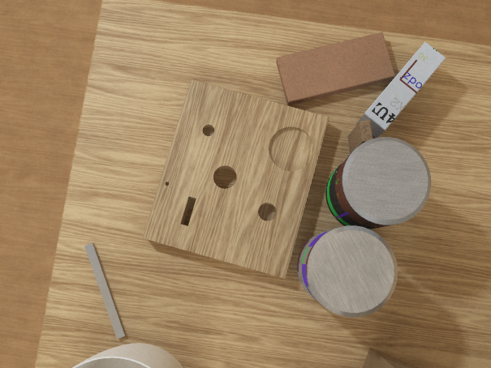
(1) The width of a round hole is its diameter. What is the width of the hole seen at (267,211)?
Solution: Roughly 2 cm
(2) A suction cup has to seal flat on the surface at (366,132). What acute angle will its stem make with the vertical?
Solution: Roughly 0°
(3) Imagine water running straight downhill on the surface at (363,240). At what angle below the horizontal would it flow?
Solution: Roughly 0°
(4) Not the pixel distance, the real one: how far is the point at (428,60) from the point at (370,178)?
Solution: Roughly 16 cm
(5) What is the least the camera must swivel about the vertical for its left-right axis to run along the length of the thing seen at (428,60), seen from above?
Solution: Roughly 50°
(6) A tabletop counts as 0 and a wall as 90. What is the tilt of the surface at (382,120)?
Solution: Roughly 1°
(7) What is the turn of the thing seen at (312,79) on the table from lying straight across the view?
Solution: Roughly 14°
